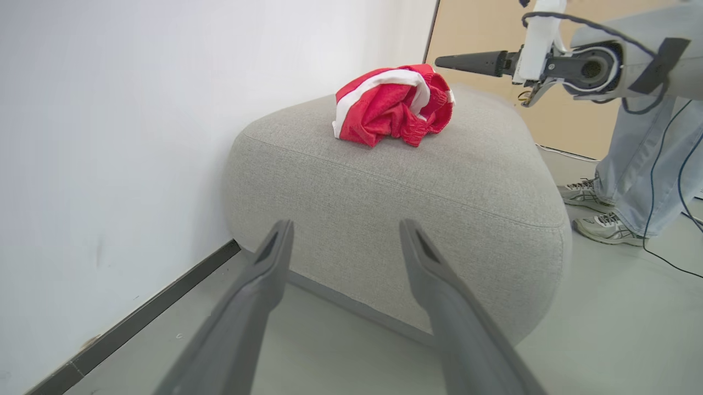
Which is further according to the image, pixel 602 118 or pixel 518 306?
pixel 602 118

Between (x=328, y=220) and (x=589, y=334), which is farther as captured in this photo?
(x=589, y=334)

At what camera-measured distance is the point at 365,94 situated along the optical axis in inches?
14.09

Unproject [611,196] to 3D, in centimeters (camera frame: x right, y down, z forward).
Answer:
(95.6, 3.6, 94.8)

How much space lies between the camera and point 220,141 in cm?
50.1

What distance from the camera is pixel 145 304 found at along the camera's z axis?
0.462 m

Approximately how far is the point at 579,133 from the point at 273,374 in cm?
203.8

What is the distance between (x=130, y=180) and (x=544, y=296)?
58.2 centimetres

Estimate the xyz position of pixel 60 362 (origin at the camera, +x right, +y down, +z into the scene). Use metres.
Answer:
(-0.419, 0.256, 0.355)

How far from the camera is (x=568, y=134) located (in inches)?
64.58

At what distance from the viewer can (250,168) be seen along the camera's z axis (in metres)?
0.431

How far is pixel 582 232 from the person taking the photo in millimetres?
906

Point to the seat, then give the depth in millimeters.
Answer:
[439,187], 348 millimeters

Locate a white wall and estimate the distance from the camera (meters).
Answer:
(110, 137), 0.335 meters

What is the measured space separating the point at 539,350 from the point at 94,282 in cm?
79.4

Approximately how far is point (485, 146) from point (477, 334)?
0.421 m

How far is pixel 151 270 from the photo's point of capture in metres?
0.456

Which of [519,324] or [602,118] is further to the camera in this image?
[602,118]

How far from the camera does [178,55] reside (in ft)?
1.243
